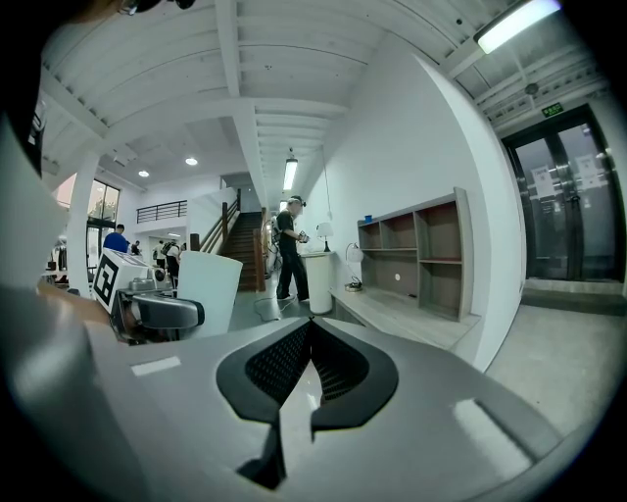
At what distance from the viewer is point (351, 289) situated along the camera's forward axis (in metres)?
1.200

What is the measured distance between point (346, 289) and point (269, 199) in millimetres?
3963

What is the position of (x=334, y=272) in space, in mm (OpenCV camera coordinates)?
(323, 372, 2306)

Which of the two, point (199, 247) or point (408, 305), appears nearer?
point (408, 305)

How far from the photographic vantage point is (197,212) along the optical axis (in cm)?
278.1

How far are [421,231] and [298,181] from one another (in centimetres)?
332.1

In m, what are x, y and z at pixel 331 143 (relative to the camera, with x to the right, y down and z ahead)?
(0.256, -1.537, 1.901)

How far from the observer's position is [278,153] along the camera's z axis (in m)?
2.363

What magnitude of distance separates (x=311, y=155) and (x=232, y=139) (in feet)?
9.594

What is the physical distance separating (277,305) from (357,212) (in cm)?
169.3

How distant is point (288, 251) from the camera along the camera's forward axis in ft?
7.353

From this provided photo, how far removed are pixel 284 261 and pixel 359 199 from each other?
4.753ft

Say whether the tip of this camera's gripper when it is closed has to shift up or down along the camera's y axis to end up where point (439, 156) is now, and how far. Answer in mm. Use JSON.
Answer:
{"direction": "up", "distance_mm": 563}

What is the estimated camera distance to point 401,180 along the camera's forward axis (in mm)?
905

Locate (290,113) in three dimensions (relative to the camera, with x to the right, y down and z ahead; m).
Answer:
(-0.303, -1.735, 1.499)

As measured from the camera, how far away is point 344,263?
1950 millimetres

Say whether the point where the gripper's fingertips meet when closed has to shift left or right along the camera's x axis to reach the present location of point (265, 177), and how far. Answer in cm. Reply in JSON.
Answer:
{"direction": "left", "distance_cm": 113.2}

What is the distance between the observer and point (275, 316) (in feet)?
5.706

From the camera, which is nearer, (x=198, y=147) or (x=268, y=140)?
(x=268, y=140)

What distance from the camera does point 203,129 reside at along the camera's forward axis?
2.822 metres

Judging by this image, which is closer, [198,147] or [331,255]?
[331,255]

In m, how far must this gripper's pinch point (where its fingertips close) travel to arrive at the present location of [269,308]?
2.148

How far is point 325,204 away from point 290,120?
1.375m

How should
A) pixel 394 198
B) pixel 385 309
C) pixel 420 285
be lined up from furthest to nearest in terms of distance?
pixel 394 198 → pixel 385 309 → pixel 420 285

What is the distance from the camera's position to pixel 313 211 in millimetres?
3107

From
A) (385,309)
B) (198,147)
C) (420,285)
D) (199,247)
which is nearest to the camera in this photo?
(420,285)

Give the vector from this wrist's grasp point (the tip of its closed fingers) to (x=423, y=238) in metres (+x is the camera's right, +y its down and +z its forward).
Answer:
(0.622, -0.108, 0.615)
